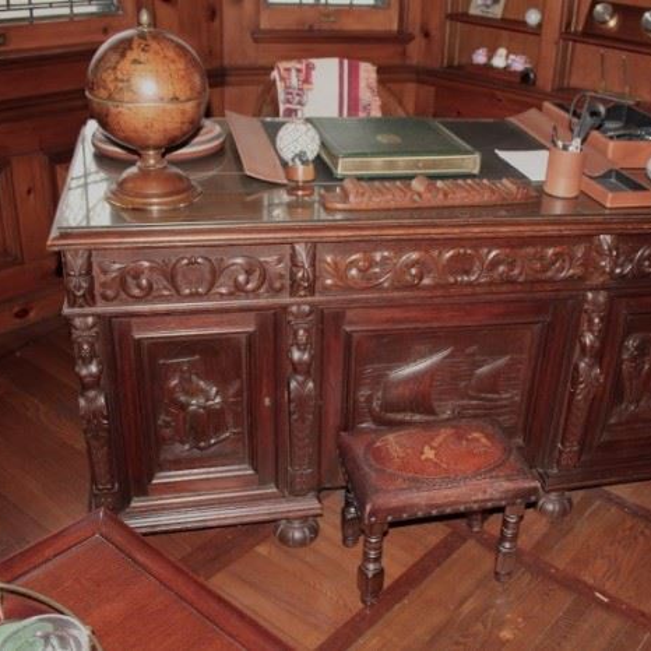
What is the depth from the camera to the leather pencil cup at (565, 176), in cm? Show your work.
Edges: (562, 148), (562, 199)
True span across the view ~ 12.3 cm
Span in the image = 199 - 148 = 51 px
Focal length ~ 860 px
Depth = focal length * true span / span in the image = 860 * 12.3 / 51 = 207.4 cm
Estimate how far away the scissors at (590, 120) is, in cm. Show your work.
Edges: (593, 92), (579, 147)
True span across the view ~ 14.0 cm
Span in the image = sqrt((593 - 579)**2 + (147 - 92)**2) = 57 px
Depth = focal length * true span / span in the image = 860 * 14.0 / 57 = 211.2 cm
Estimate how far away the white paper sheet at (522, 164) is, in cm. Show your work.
Edges: (495, 153), (548, 153)
True span across the view ~ 14.6 cm
Span in the image = 548 - 495 = 53 px
Depth = focal length * true span / span in the image = 860 * 14.6 / 53 = 236.9 cm
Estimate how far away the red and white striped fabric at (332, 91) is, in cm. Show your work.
Edges: (274, 89), (379, 88)
True span across the view ~ 34.6 cm
Span in the image = sqrt((379 - 274)**2 + (89 - 88)**2) = 105 px
Depth = focal length * true span / span in the image = 860 * 34.6 / 105 = 283.4 cm
